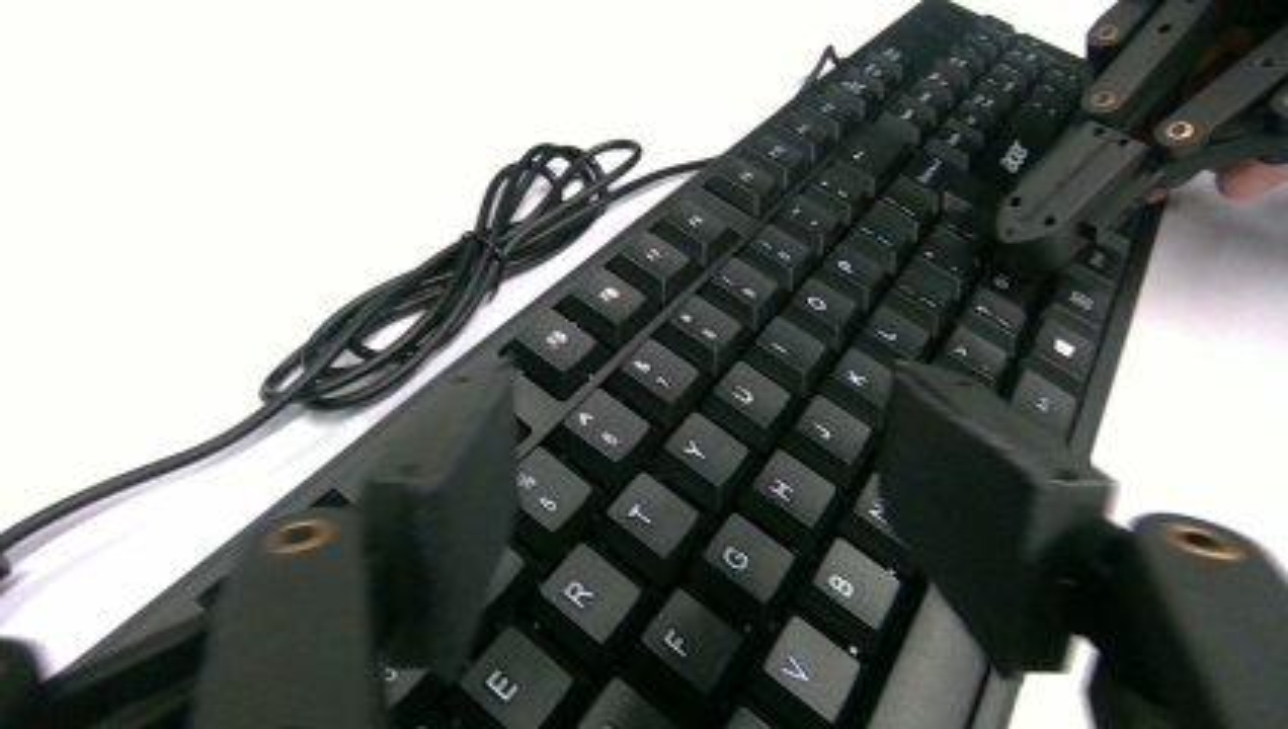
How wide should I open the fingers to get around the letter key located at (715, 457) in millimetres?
approx. 15 mm
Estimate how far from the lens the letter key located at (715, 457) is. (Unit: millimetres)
approx. 137 mm
